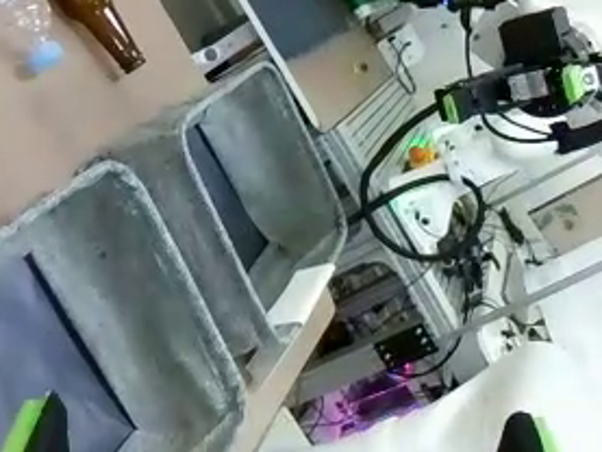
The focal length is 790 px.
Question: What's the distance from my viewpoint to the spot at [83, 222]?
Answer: Maybe 561 millimetres.

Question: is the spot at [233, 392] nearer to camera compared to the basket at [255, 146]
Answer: yes

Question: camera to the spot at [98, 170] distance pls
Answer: The spot at [98, 170] sits about 512 millimetres away.

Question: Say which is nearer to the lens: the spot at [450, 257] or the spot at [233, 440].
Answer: The spot at [233, 440] is closer.

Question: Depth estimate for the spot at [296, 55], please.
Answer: The spot at [296, 55] sits about 1888 millimetres away.

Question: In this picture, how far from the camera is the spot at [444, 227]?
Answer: Around 2055 millimetres.

